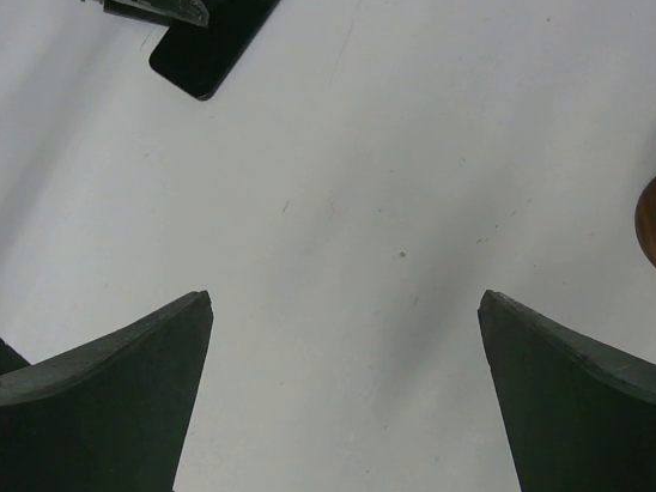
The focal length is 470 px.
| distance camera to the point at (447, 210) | 35.0 cm |
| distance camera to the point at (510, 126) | 34.9 cm |
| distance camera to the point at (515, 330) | 11.7 cm |
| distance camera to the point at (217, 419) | 37.0 cm |
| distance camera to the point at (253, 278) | 38.5 cm |
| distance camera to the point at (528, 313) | 11.9 cm |
